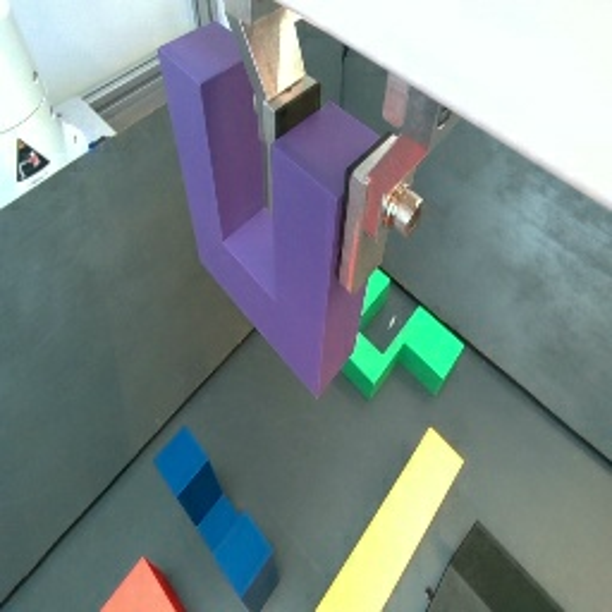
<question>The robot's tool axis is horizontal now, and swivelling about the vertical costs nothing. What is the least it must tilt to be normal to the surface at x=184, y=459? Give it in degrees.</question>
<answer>89</answer>
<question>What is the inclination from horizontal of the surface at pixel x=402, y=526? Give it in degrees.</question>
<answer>0</answer>
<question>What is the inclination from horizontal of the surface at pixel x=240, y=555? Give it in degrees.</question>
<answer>2</answer>
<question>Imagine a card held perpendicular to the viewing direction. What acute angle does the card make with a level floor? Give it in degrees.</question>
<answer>36</answer>
